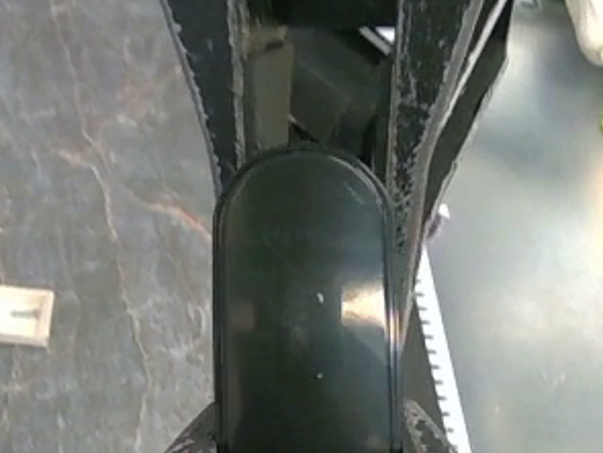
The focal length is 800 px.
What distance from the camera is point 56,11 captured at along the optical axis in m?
0.606

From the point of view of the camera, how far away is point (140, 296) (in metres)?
0.487

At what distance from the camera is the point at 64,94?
56.2cm

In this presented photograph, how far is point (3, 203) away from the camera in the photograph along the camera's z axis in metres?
0.499

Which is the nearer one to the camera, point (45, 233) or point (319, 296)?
point (319, 296)

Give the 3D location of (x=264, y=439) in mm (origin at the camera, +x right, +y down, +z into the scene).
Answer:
(-5, 31, 112)

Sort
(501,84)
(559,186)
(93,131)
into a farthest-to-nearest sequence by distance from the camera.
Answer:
(501,84) → (559,186) → (93,131)

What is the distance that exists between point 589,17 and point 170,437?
539 mm

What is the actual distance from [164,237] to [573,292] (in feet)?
0.994

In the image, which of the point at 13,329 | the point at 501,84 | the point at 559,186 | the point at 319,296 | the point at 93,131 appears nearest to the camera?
the point at 319,296

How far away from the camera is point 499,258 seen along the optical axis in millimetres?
590

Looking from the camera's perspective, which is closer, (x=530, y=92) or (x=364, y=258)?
(x=364, y=258)

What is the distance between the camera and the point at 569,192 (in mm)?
654

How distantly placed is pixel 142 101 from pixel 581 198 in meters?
0.355

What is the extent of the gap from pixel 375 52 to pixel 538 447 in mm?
269

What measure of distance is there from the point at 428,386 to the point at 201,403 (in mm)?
147

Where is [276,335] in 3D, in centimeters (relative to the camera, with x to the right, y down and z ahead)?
(-0.3, 1.6, 11.5)

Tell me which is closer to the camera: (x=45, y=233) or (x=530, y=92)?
(x=45, y=233)

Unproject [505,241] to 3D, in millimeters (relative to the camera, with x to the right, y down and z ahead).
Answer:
(154, 12, 601)

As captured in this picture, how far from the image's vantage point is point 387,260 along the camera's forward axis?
0.118 metres

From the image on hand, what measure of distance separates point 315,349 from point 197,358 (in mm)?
369

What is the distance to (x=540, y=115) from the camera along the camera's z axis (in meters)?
0.701

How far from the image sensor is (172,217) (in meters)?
0.528
